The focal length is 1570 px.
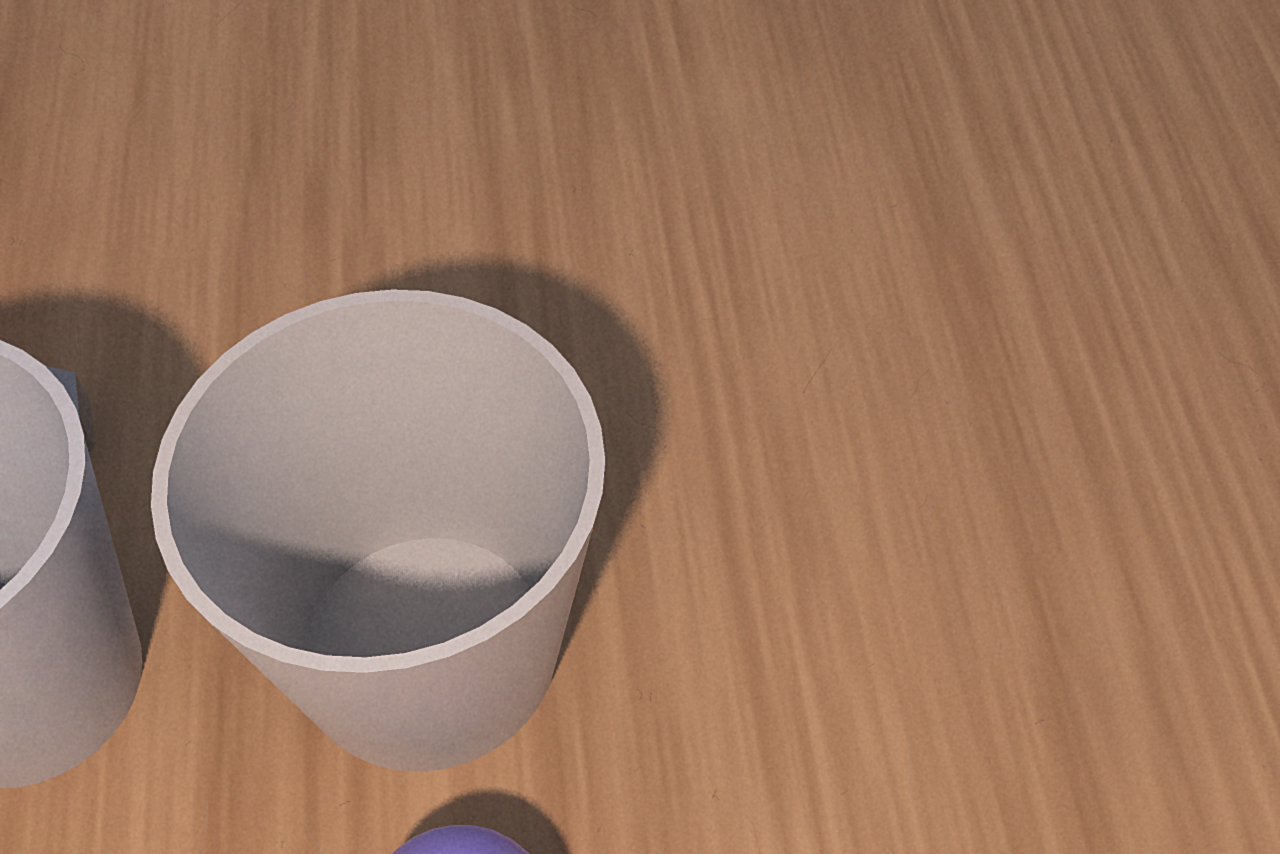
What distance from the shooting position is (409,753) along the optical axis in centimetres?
33.9

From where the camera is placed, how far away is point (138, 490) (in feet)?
1.30

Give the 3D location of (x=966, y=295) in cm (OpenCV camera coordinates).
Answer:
(9.0, -3.6, 43.2)

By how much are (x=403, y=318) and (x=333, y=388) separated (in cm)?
2.4

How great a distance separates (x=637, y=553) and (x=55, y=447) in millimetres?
137

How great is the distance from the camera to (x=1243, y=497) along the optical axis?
0.40 metres

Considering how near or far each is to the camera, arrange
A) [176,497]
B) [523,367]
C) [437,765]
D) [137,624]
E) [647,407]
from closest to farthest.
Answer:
1. [176,497]
2. [523,367]
3. [437,765]
4. [137,624]
5. [647,407]

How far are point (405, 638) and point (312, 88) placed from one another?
192 millimetres

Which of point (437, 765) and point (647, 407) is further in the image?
point (647, 407)

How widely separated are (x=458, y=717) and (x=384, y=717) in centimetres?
1.7

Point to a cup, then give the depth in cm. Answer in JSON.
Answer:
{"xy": [387, 516], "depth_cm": 37.6}

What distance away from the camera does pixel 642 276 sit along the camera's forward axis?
0.44m

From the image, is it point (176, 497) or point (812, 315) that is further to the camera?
point (812, 315)

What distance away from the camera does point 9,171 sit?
0.46 metres

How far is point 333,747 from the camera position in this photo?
1.179 ft

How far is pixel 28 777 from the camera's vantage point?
1.148ft

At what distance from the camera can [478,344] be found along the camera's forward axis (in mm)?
333

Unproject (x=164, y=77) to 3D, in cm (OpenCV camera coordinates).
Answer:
(-14.5, -10.7, 48.0)
